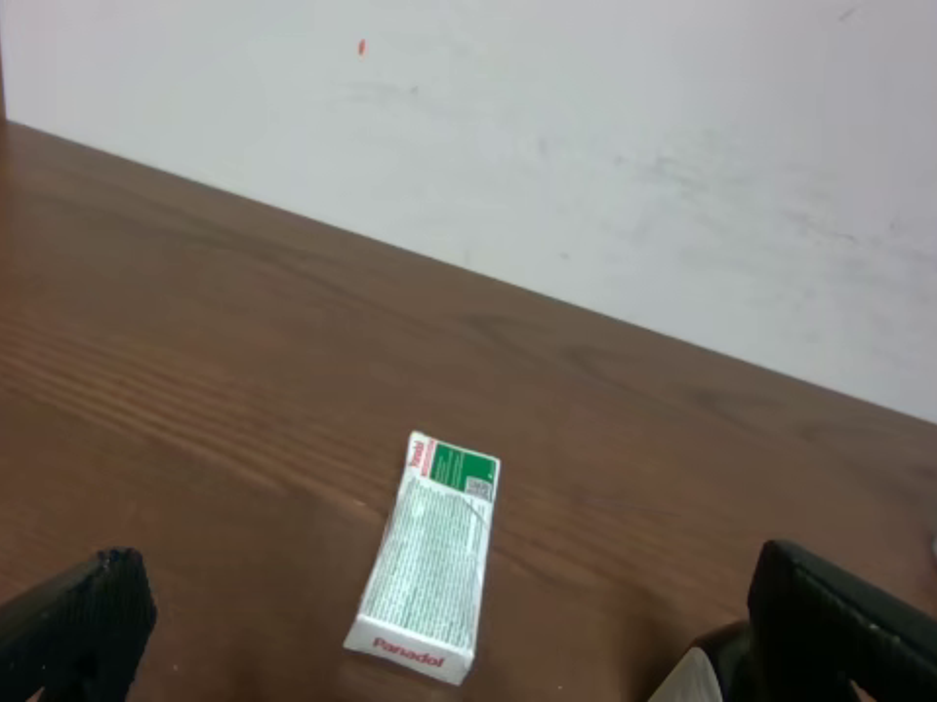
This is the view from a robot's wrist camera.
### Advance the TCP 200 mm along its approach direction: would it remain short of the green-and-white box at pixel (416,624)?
nope

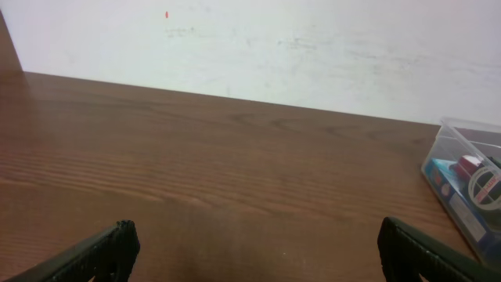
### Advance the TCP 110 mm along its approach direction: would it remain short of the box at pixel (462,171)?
yep

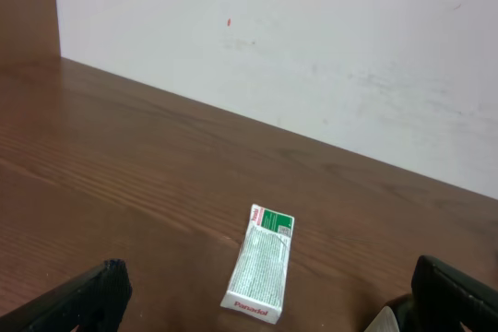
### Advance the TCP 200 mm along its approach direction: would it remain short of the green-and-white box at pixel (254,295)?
nope

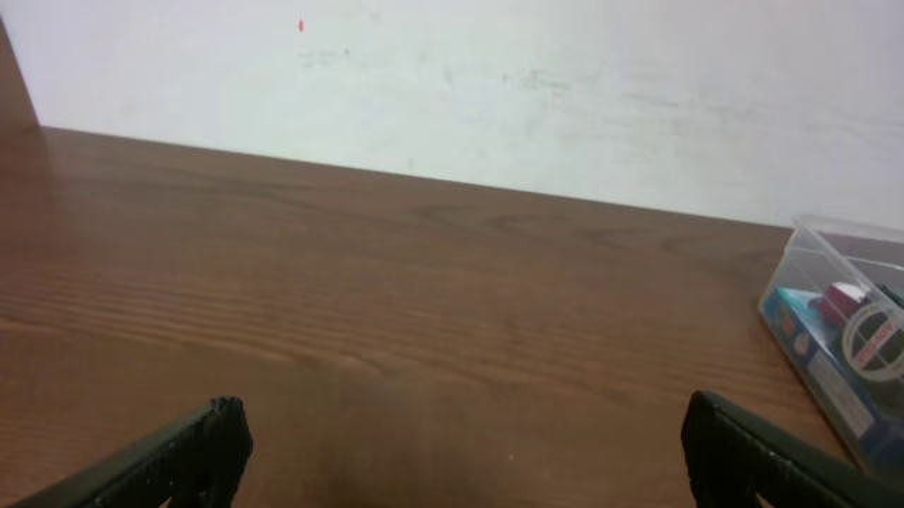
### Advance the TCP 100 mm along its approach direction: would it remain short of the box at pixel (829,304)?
yep

